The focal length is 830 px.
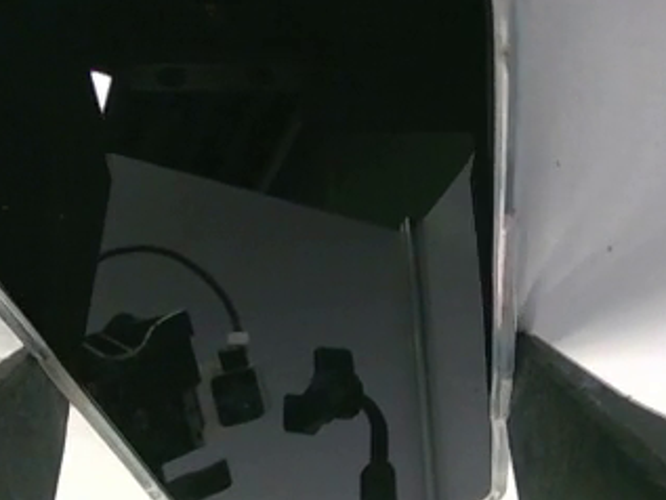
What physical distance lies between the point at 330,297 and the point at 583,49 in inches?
1.91

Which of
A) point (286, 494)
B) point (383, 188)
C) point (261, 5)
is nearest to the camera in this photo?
point (261, 5)

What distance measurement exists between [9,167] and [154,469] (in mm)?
79

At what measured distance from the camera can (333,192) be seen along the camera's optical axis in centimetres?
10.4

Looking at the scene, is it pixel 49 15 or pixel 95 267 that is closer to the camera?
pixel 49 15

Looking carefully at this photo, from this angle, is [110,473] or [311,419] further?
[110,473]

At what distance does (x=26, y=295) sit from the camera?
11.7 centimetres

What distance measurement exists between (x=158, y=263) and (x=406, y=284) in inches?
1.38

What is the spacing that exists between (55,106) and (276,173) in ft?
0.09

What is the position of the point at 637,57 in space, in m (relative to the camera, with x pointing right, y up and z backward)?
(0.035, 0.022, -0.096)

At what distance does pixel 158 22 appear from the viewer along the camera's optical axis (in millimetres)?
83

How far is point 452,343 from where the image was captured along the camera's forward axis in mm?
129

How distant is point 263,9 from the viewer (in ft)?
0.27

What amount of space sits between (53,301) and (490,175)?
6.4 centimetres

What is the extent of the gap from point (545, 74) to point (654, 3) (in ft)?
0.04

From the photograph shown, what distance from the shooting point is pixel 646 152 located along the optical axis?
10.7cm

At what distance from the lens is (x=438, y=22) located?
85mm

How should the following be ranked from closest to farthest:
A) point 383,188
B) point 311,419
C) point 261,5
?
point 261,5 < point 383,188 < point 311,419

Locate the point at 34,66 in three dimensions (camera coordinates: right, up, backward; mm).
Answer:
(-32, 20, -87)

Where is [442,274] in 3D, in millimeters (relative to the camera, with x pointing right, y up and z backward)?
(15, -3, -117)

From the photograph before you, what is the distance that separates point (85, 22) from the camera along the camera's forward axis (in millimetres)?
83

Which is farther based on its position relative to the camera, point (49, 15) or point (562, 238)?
point (562, 238)

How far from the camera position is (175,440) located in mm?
148
